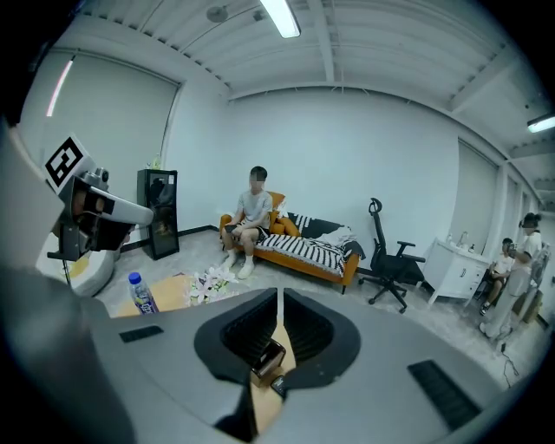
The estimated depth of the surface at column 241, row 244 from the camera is 1.6 m.
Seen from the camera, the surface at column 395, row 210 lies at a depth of 1.4 m.
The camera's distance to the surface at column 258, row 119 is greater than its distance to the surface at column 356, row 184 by 0.3 m.
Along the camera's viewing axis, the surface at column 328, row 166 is 1.7 m out.
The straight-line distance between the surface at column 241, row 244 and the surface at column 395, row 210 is 2.0 m.
